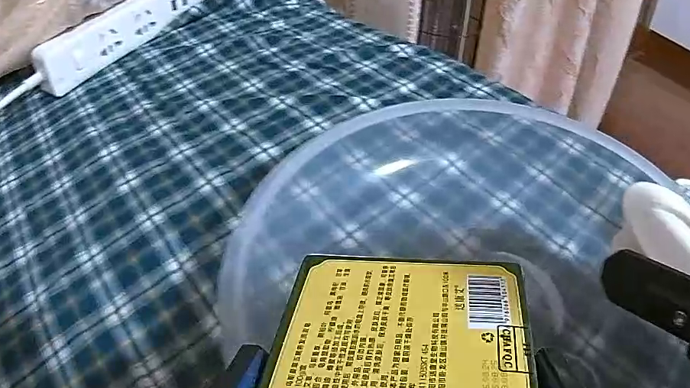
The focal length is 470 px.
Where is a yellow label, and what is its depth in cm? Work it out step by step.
Pixel: (405, 361)
Endpoints: (280, 349), (529, 361)
Size in the image = √((529 - 280)² + (361 - 349)²) = 249 px
True size ≈ 5.9 cm
Depth = focal length · true size / size in the image = 470 · 5.9 / 249 = 11.1 cm
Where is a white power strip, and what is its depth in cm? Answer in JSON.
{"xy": [122, 33], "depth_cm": 34.0}
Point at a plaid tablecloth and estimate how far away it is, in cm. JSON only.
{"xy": [107, 185], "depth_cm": 24.0}
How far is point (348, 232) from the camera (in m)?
0.23
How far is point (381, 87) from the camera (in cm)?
31.8
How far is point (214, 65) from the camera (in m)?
0.34
